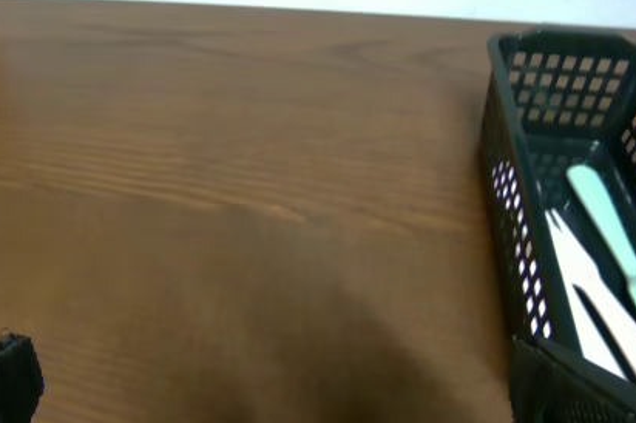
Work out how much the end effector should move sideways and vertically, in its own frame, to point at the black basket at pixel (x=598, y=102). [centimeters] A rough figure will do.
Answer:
Move 26 centimeters to the right and 4 centimeters down.
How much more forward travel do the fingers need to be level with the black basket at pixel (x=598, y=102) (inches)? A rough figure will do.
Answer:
I'd say 12 inches.
